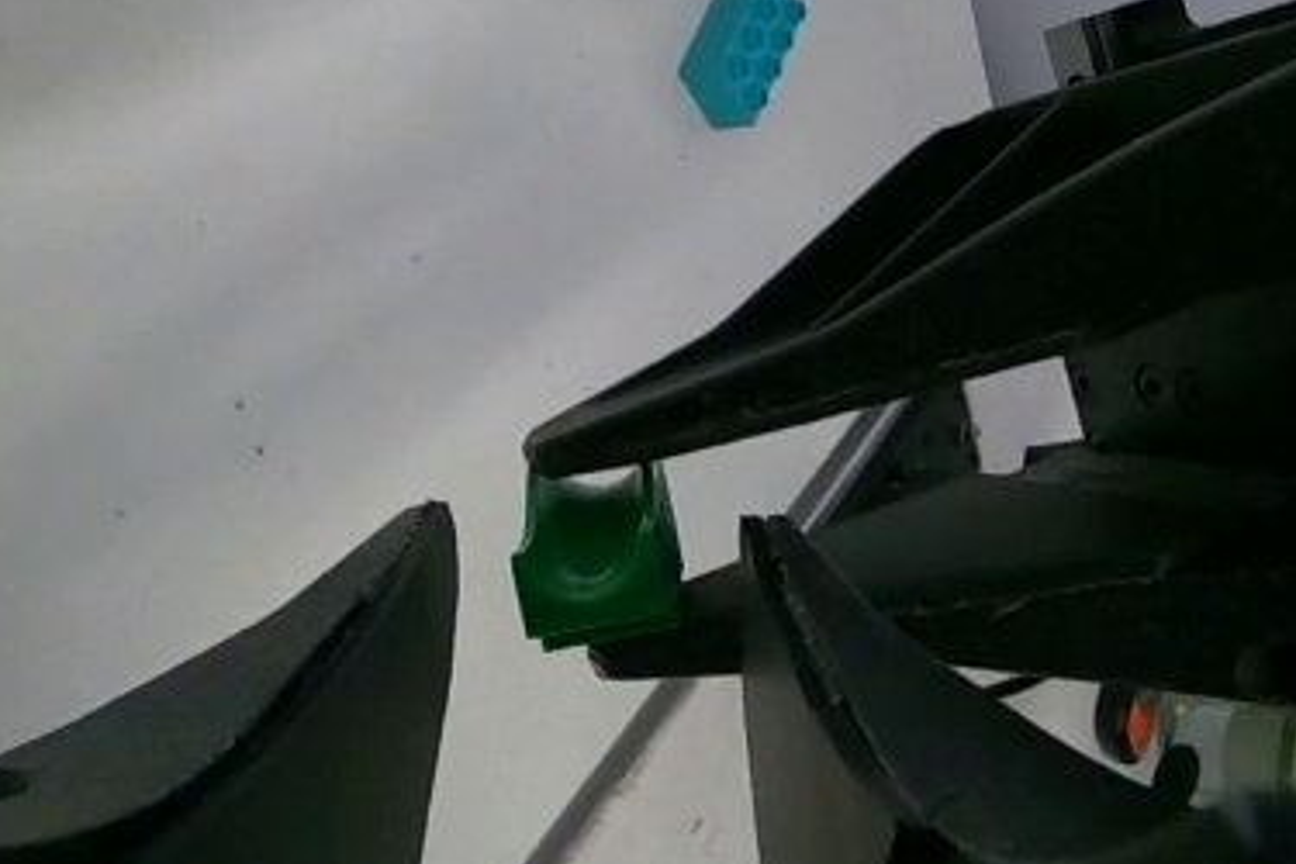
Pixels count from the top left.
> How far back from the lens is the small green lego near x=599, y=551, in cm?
The small green lego near x=599, y=551 sits about 15.0 centimetres away.
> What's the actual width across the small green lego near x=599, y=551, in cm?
Somewhere near 1.8 centimetres.
